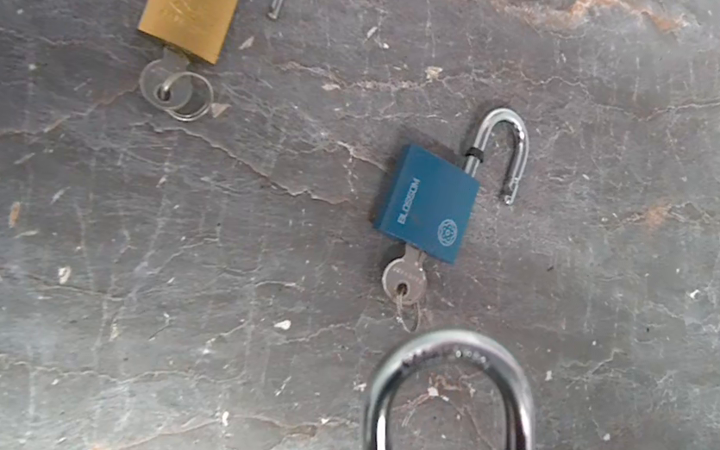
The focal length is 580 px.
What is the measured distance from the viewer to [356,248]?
0.758 feet

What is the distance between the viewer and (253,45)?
0.212 m

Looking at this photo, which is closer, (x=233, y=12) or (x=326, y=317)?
(x=233, y=12)

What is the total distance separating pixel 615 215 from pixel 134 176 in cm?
22.3

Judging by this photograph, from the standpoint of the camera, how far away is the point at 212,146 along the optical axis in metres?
0.208

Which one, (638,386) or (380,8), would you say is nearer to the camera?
(380,8)

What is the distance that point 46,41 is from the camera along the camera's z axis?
7.42 inches

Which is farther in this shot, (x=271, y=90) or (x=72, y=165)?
(x=271, y=90)

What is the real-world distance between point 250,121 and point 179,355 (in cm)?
7.9

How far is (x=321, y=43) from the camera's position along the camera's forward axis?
0.221 m

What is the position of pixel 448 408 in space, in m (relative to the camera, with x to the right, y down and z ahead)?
(0.040, 0.073, 0.252)

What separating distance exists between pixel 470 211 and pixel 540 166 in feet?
0.146

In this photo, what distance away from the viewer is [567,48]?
269 mm

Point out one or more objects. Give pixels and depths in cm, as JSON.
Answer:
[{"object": "blue padlock", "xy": [425, 204], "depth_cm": 22.6}, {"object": "brass padlock", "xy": [186, 13], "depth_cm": 19.3}, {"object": "silver key", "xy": [403, 278], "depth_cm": 23.1}, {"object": "small key", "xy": [167, 84], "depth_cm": 19.5}]

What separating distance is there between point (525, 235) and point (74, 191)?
0.181 metres

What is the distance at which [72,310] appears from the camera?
19.5 centimetres

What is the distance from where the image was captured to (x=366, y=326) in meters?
0.235

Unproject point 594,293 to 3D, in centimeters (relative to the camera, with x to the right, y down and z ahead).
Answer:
(12.1, 3.2, 28.2)
